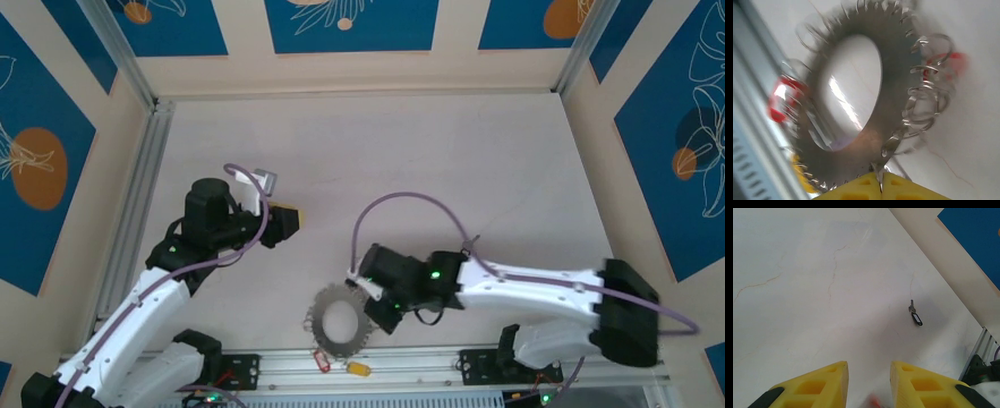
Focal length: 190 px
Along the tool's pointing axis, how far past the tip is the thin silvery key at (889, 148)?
Estimated 3.1 cm.
